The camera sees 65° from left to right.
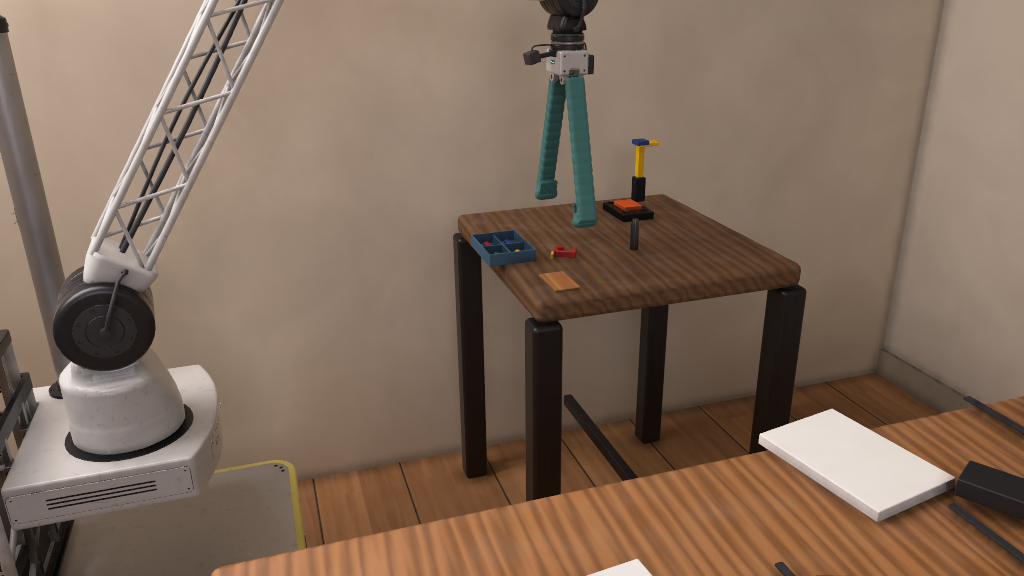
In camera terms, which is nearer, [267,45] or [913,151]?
[267,45]

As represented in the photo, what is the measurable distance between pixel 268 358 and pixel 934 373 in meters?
2.005

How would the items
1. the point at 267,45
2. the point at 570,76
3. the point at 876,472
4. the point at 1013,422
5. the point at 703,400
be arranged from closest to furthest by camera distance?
the point at 876,472 < the point at 1013,422 < the point at 570,76 < the point at 267,45 < the point at 703,400

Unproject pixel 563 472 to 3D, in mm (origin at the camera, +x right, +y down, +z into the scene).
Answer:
(143, 512, 2233)

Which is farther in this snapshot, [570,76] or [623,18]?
[623,18]

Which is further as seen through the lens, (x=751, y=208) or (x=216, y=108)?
(x=751, y=208)

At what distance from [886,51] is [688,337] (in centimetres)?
100.0

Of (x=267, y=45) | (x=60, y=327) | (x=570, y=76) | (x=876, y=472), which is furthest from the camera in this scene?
(x=267, y=45)

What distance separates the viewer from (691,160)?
7.347 feet

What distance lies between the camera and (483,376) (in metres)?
2.102

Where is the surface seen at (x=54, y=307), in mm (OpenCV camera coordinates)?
(-840, 36, 1477)

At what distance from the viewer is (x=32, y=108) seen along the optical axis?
1.701m

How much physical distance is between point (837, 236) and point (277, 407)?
1.735m

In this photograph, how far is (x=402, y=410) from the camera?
2.233 meters

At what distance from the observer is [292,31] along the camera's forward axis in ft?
5.923

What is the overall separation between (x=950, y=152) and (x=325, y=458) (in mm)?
2002

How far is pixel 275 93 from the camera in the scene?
1840 mm

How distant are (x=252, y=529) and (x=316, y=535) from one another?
433 mm

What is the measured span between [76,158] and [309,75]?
536 millimetres

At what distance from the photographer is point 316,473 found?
2.219 metres

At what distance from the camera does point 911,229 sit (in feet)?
8.330

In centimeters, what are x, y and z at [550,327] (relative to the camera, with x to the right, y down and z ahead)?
(7.0, 7.2, 147.1)

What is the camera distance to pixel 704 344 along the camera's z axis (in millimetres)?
2482
